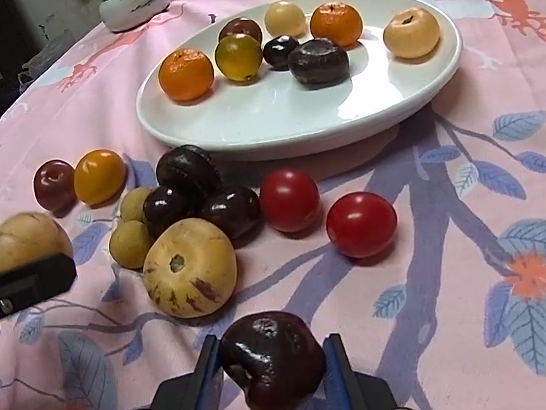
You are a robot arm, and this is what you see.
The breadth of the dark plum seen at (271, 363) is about 3 cm.
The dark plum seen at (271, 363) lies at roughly 11 cm from the camera.
